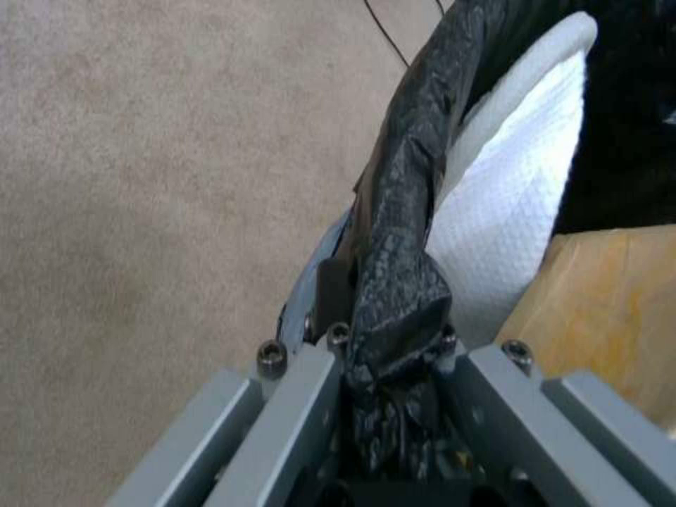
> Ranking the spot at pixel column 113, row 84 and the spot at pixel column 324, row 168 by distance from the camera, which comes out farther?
the spot at pixel column 324, row 168
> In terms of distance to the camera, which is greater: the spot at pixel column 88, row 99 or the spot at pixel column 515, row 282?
the spot at pixel column 88, row 99
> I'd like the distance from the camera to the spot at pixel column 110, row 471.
approximately 36.3 cm
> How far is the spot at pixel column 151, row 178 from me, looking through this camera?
approximately 51.0 cm
